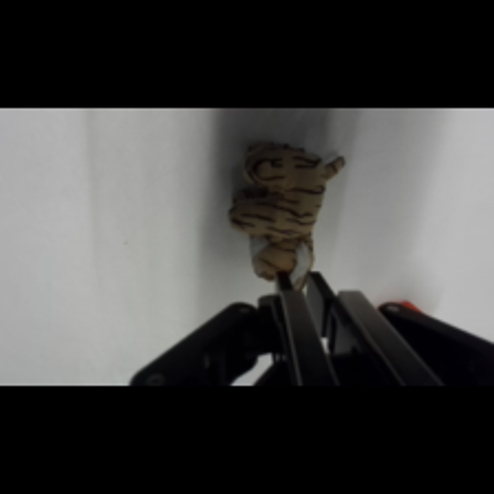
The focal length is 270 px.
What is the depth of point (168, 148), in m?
0.26
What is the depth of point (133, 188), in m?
0.27
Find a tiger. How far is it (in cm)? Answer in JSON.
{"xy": [281, 203], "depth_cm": 22.1}
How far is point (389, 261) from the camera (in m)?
0.31
